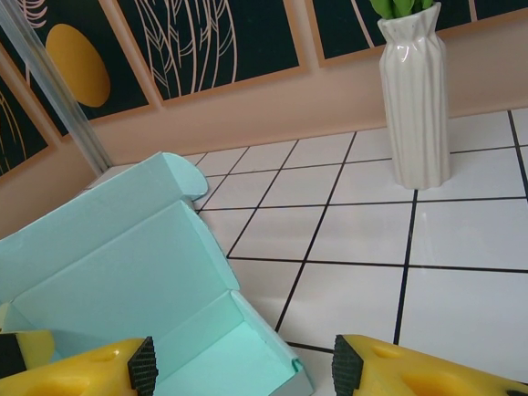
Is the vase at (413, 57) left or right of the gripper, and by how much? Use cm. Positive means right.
16.1
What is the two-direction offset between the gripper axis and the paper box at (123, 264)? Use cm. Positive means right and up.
[-8.4, -7.1]
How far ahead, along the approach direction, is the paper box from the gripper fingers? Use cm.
15.2
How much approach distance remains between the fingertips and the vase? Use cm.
29.5
